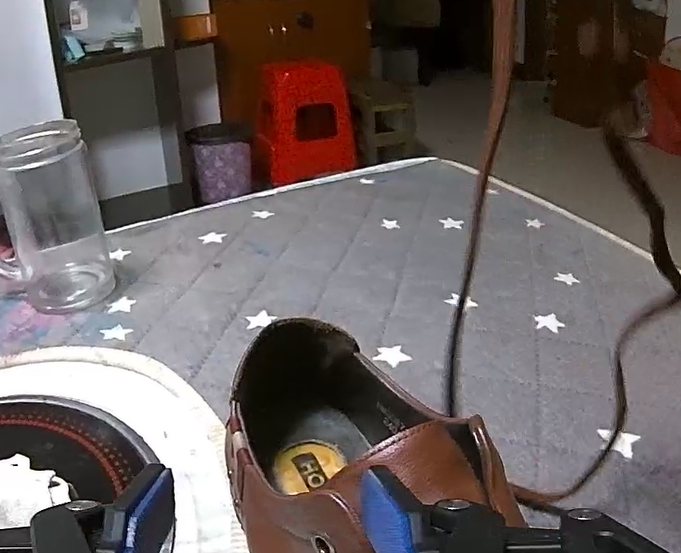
Operator: Find the depth of the point at (243, 177). A rough figure will do. Write numbers in words.
Robot: Two hundred nineteen centimetres
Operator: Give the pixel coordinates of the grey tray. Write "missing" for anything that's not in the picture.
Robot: missing
Operator: Give the depth of the star-patterned table @ (590, 289) relative to the camera. A rough figure will do. Write numbers in words. Write "missing" for anything that's not in the picture.
Robot: Forty-six centimetres
